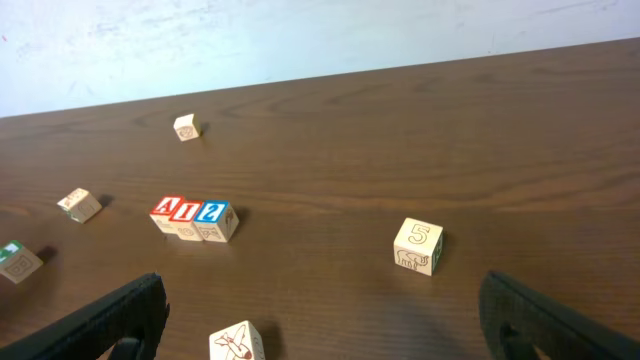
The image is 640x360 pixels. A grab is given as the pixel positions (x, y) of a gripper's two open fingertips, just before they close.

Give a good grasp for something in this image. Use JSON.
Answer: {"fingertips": [[203, 253], [237, 204]]}

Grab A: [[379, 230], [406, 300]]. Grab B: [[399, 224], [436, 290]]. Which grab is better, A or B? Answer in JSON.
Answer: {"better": "B", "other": "slips"}

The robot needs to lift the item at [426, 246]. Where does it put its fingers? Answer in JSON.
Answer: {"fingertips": [[388, 243], [451, 264]]}

